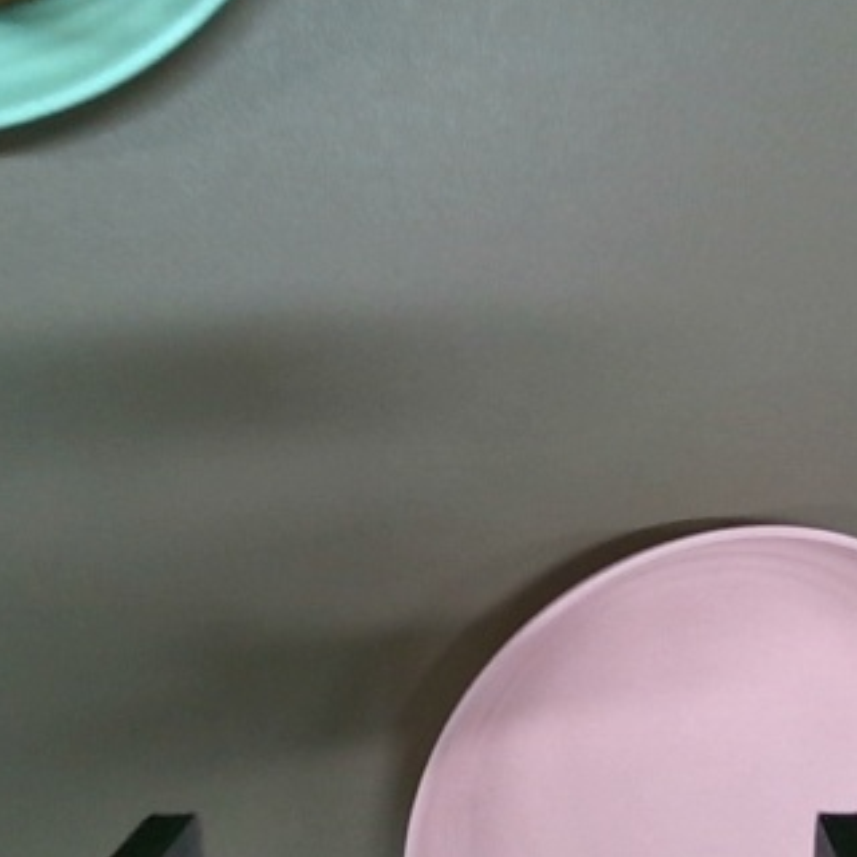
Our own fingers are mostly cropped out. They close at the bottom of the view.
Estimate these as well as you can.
What's the spacing between the jaw tips and the pink plate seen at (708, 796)?

0.19 m

